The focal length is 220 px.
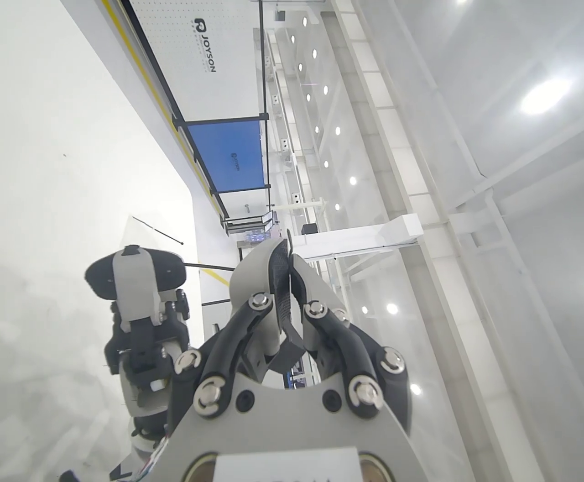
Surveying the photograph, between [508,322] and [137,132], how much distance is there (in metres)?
2.851

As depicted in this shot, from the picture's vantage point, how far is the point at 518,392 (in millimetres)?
1759

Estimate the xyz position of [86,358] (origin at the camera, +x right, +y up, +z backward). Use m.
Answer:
(-0.230, -0.117, -0.227)

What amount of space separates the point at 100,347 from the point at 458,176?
3.006m

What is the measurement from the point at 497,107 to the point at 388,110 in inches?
53.61

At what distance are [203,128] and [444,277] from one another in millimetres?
3068

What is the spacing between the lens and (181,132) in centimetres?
228.2

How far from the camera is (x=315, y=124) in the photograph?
15.830ft

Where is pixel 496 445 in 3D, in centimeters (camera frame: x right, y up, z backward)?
(187.2, -172.4, -172.4)

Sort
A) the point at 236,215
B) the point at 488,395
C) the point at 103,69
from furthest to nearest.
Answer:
the point at 236,215 → the point at 488,395 → the point at 103,69

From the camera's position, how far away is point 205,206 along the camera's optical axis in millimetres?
2856

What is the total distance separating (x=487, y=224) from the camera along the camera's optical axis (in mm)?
2035

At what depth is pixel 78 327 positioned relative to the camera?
22.5 cm

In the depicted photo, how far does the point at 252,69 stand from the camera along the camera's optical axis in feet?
5.966

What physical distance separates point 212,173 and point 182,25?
1.495 metres

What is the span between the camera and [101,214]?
28.6cm

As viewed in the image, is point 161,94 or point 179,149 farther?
point 179,149

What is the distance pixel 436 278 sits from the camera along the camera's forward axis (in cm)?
218.6

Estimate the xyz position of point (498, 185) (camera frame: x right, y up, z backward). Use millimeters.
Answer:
(1921, 639, -1856)

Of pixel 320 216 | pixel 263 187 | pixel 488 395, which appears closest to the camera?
pixel 488 395

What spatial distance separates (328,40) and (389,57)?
172.5cm

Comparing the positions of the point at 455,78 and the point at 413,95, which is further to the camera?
the point at 413,95

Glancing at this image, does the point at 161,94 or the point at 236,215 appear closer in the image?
the point at 161,94
